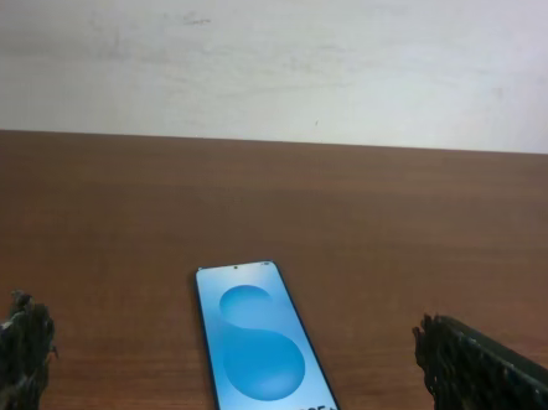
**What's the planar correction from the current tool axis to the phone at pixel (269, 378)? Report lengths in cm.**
right by 1.7cm, down by 15.6cm

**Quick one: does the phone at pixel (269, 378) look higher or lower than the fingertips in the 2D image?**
lower

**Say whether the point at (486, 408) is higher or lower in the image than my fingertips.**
lower

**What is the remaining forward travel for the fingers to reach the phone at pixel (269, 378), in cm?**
11.4cm

